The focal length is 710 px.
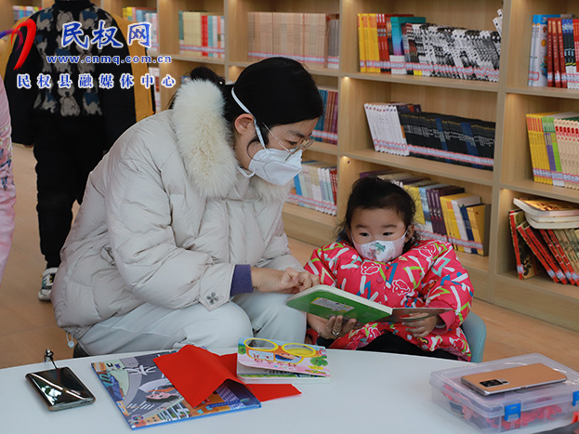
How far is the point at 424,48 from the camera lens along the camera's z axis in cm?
336

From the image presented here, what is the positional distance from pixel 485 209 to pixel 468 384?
84.1 inches

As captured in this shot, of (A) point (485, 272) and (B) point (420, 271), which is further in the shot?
(A) point (485, 272)

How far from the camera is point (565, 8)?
300cm

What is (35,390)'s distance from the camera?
1.25 metres

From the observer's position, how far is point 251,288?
1.76 meters

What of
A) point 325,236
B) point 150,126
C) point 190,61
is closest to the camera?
point 150,126

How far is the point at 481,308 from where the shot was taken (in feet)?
9.93

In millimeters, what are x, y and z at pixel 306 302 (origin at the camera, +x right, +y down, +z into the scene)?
(38, 196, 1631)

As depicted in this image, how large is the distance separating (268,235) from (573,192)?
144 centimetres

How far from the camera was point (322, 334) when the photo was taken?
73.1 inches

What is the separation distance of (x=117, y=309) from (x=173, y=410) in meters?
0.67

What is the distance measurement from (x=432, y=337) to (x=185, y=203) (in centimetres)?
72

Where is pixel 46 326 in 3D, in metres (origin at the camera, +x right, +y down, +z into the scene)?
(-0.94, 0.42, 2.75)

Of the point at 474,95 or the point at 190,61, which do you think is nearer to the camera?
the point at 474,95

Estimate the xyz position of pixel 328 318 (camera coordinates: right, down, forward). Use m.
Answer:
(0.10, 0.26, 1.79)

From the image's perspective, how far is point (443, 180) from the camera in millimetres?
3597

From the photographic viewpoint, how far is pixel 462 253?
3351mm

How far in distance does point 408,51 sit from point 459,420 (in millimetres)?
2540

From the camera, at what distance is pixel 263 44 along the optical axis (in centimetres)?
431

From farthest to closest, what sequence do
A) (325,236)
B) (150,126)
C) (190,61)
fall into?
(190,61) → (325,236) → (150,126)

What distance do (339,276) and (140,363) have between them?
2.50ft
